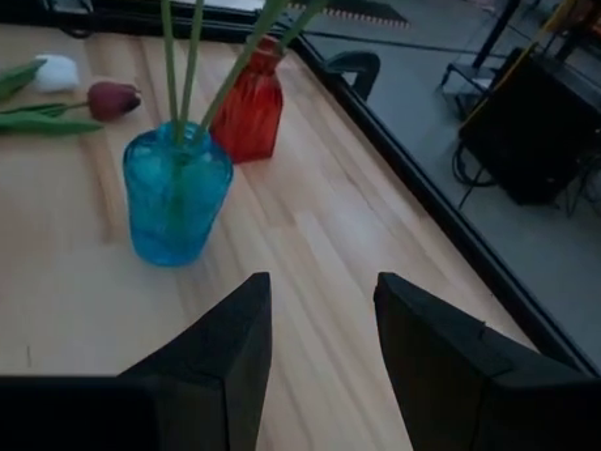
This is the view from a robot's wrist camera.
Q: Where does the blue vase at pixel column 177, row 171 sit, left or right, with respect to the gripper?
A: left
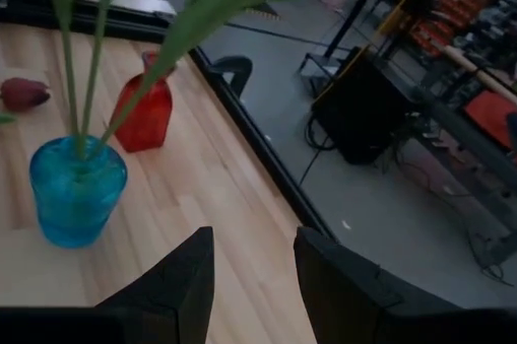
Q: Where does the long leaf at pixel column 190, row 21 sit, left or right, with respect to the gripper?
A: left
